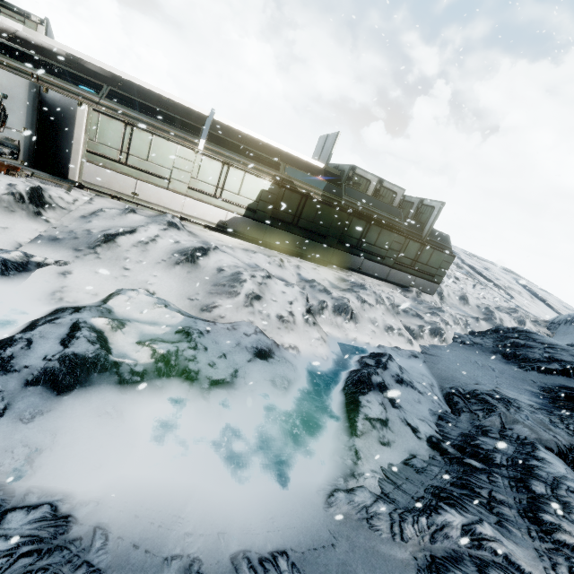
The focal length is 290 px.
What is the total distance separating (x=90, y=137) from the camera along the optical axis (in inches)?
405

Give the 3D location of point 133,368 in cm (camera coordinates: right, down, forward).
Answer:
(-255, 134, 475)

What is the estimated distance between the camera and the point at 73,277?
6672 millimetres

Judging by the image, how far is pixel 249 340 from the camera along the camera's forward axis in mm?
6832

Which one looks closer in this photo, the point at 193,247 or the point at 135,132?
the point at 193,247

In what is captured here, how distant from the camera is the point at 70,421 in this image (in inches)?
150

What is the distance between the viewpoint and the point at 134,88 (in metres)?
12.1

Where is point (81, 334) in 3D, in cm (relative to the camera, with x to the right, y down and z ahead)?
(-335, 77, 466)

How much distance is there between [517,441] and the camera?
572 cm

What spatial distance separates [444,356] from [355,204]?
7421mm

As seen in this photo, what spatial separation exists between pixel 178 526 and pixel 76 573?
0.97m

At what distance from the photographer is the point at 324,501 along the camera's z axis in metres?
4.03

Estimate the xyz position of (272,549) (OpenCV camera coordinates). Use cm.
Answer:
(-17, 298, 326)

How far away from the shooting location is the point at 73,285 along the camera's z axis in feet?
21.2

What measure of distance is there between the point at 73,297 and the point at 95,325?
5.45ft

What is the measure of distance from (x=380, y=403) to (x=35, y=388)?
605cm

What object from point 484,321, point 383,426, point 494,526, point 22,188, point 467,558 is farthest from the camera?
point 484,321

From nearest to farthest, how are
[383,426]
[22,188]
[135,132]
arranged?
[383,426] < [22,188] < [135,132]

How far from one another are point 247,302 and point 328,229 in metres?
7.29

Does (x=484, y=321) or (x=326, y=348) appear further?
(x=484, y=321)

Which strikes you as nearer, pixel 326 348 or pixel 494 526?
pixel 494 526

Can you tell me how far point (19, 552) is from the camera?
2377 millimetres

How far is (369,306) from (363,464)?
7.14 meters
